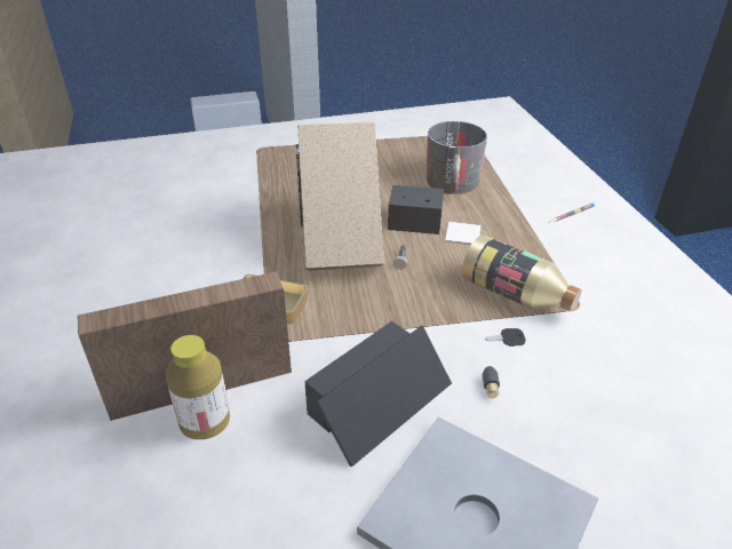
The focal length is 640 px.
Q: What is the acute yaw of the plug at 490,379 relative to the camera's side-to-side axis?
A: around 88 deg
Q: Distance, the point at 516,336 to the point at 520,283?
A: around 6.5 cm
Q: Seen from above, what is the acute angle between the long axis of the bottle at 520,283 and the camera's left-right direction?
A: around 38 deg
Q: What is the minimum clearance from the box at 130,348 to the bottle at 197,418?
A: around 0.5 cm
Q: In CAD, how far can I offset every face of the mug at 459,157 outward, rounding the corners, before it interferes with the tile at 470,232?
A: around 5.3 cm
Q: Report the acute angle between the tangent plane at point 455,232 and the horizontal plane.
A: around 0 deg
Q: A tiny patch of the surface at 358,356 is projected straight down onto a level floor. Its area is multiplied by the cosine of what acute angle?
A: around 0 deg
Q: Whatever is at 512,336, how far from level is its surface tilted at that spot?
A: around 0 deg
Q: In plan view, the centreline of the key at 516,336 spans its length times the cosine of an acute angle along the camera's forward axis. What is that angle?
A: around 85 deg
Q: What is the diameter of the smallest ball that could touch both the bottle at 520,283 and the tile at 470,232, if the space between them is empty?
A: around 4.7 cm
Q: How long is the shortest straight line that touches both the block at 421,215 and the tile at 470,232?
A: around 1.0 cm
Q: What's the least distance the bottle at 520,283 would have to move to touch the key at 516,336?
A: around 3.2 cm
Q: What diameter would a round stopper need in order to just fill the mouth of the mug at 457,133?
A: around 8.7 cm
